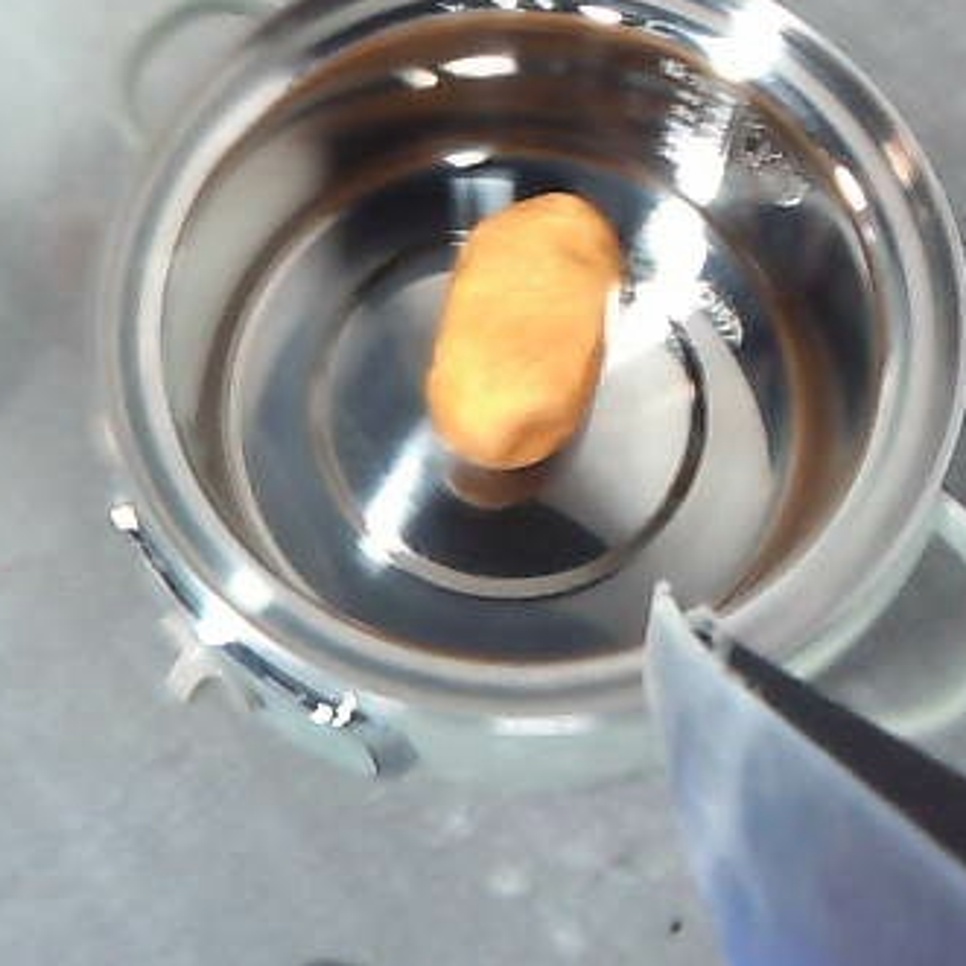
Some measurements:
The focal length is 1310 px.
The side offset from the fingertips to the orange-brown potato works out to 63 millimeters to the right.
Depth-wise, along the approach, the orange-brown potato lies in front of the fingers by 253 millimeters.
